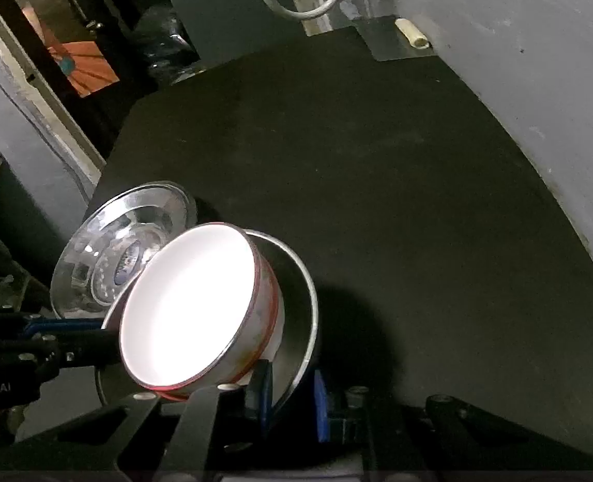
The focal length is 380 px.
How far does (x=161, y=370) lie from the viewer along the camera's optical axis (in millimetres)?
148

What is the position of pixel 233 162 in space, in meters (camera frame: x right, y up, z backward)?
(-0.068, 0.086, -0.405)

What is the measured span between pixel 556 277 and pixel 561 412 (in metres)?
0.09

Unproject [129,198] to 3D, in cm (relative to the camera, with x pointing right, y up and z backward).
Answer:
(-17.4, 4.7, -37.2)

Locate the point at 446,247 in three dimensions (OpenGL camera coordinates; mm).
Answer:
(107, -3, -257)

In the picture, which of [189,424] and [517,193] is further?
[517,193]

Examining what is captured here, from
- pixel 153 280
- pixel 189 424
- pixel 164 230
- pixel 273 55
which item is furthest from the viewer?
pixel 273 55

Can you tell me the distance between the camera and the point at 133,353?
15.9 cm

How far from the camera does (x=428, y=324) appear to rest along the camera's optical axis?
225 mm

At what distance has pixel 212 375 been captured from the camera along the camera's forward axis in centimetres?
13.9

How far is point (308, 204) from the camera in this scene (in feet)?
1.07

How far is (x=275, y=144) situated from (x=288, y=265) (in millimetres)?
254

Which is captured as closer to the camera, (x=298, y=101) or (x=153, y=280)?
(x=153, y=280)

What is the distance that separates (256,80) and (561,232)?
1.480ft

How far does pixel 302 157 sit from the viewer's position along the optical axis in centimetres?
37.1

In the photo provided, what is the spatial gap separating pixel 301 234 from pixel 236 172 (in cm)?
12.5

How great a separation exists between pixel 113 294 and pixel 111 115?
1.76 m

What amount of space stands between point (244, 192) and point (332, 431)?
29.3 centimetres

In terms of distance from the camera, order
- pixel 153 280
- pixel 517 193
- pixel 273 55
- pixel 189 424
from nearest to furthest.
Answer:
pixel 189 424
pixel 153 280
pixel 517 193
pixel 273 55

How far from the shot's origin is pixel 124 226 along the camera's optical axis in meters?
0.37

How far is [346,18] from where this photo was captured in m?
0.77

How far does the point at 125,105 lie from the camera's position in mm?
1687
